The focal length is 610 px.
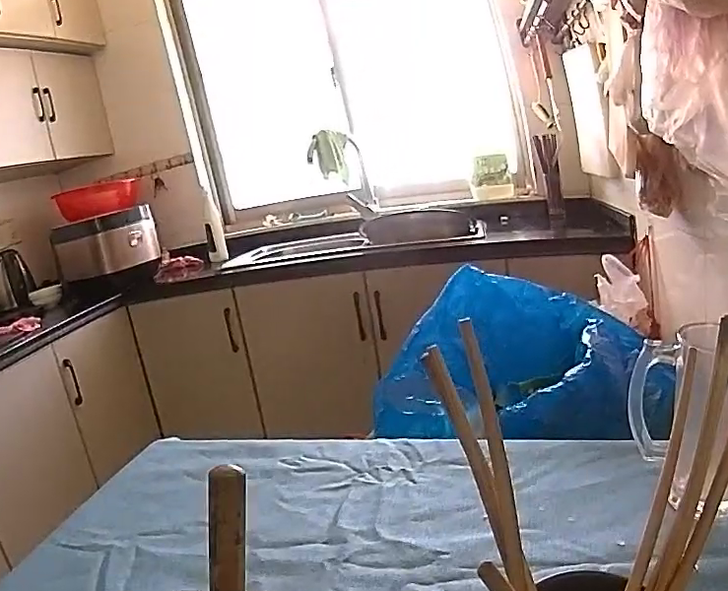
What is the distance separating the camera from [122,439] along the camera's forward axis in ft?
5.255

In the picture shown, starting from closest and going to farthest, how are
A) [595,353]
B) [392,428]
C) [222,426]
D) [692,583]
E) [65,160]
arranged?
[692,583] → [595,353] → [392,428] → [222,426] → [65,160]

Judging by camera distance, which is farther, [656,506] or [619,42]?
[619,42]

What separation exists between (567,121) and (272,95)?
1.039m

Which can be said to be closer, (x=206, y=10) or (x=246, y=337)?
(x=246, y=337)

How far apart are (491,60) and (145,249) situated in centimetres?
131.5

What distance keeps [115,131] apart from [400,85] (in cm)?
106.9

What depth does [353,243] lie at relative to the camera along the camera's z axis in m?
1.883

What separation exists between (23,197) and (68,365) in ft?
3.128

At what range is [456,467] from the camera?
574 mm

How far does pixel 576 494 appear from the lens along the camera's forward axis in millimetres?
504

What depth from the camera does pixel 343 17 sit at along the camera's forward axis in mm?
2030

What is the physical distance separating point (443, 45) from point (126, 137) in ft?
3.968

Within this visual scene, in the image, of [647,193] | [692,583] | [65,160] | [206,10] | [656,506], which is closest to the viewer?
[656,506]

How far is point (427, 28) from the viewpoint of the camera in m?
1.981

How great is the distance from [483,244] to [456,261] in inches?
3.19

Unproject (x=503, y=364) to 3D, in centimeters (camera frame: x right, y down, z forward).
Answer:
(20.8, 9.4, 88.0)

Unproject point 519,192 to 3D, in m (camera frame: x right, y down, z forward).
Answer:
(0.536, -0.366, 2.012)

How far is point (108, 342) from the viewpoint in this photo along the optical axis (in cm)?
160.2

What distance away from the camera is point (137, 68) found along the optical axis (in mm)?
2087

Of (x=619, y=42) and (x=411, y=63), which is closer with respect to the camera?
(x=619, y=42)

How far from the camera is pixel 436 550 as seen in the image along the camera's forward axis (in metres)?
0.449

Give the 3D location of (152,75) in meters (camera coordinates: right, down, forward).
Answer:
(-0.728, -0.865, 2.085)
